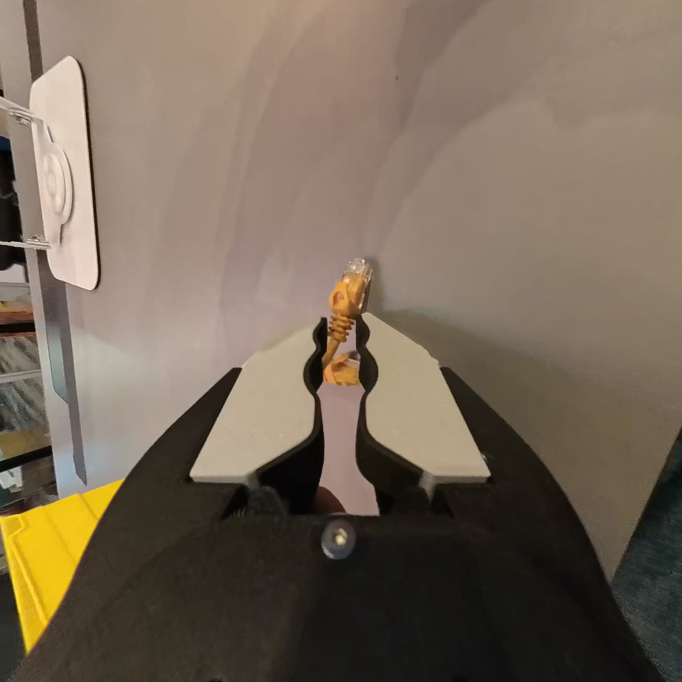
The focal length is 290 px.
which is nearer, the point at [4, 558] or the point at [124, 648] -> The point at [124, 648]
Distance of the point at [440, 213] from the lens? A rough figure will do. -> About 12 cm
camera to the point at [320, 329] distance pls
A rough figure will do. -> About 12 cm
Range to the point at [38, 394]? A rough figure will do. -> About 347 cm
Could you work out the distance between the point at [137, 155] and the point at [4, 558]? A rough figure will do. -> About 626 cm
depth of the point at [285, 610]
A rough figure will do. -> About 4 cm
